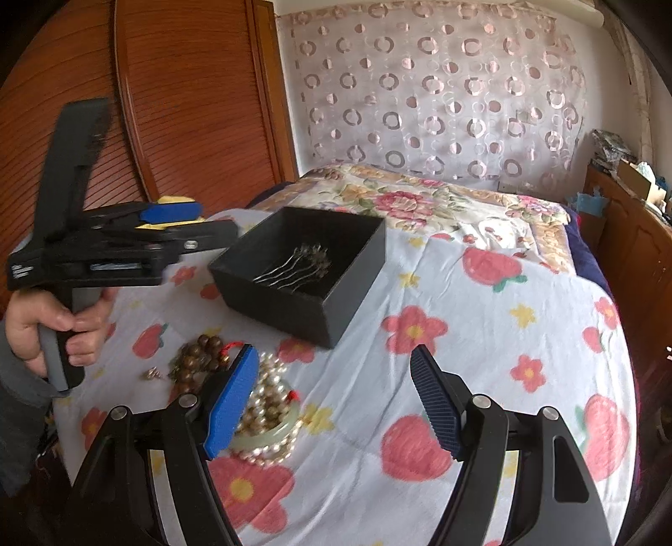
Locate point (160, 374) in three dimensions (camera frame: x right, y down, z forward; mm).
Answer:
(-167, 87, 196)

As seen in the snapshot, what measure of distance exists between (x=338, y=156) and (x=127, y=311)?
2.126m

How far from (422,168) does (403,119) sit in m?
0.413

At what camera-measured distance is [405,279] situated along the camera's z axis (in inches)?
10.26

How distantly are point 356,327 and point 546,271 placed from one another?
246mm

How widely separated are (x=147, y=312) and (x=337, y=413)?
0.270m

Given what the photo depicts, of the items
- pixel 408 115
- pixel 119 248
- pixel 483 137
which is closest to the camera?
pixel 119 248

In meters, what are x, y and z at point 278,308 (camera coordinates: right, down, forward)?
(-0.044, 0.019, 0.199)

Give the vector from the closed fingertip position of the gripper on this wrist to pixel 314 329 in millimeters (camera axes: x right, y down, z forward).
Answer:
(-17, -1, 64)

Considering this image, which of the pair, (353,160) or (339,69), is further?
(353,160)

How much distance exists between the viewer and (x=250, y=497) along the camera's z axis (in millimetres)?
117

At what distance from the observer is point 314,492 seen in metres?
0.120

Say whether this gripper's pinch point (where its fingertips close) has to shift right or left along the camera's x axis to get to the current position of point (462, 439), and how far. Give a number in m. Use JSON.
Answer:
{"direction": "right", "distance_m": 0.037}

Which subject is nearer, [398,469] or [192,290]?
[398,469]

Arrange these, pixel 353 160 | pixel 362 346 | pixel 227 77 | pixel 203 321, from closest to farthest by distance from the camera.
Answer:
1. pixel 362 346
2. pixel 203 321
3. pixel 227 77
4. pixel 353 160

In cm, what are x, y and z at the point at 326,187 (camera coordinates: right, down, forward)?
(-3.8, -44.0, 113.9)

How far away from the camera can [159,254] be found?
0.351 feet

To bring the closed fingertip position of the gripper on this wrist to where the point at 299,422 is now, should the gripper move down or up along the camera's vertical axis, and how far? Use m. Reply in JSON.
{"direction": "down", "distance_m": 0.057}

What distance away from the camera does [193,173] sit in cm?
84.0

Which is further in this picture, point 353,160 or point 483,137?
point 353,160

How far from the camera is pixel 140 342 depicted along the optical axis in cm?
22.8

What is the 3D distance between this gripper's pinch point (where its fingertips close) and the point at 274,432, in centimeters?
6.5

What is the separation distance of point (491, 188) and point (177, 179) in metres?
2.014

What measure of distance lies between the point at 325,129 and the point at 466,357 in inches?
87.10

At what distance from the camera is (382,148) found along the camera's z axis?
184.3 cm

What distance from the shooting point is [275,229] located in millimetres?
290

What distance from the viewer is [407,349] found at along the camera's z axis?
7.74 inches
